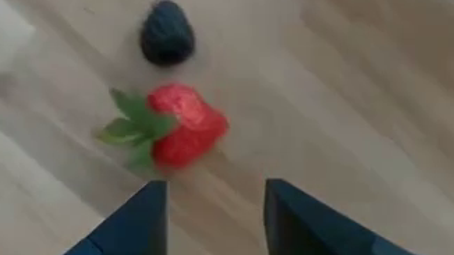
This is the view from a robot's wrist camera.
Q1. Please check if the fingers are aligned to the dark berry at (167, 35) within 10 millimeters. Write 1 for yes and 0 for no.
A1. 0

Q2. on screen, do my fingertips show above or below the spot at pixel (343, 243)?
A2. above

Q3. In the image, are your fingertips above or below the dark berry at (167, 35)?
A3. below

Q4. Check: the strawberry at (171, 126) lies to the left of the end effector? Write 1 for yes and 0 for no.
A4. 1

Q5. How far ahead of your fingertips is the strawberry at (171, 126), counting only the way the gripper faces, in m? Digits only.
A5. 0.068

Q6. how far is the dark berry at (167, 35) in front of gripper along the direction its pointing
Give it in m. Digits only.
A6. 0.083

